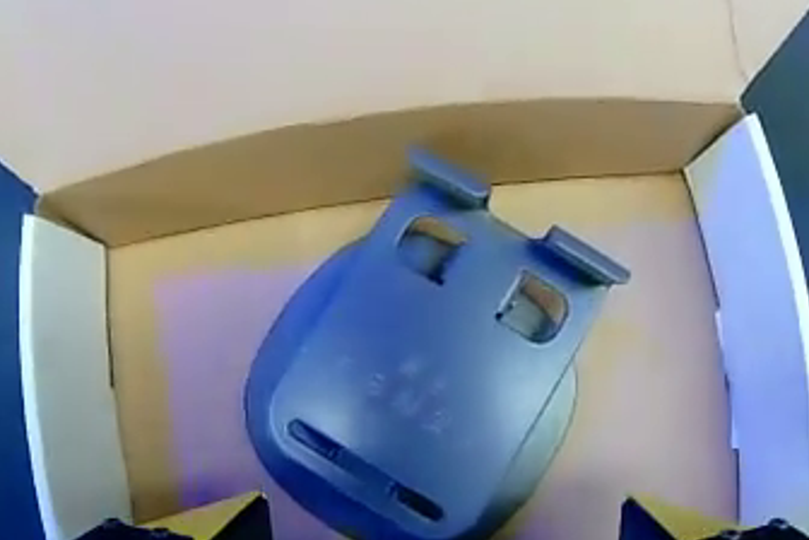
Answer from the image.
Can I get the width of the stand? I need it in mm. It's about 79mm across.
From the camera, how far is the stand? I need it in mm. Roughly 110mm from the viewpoint.
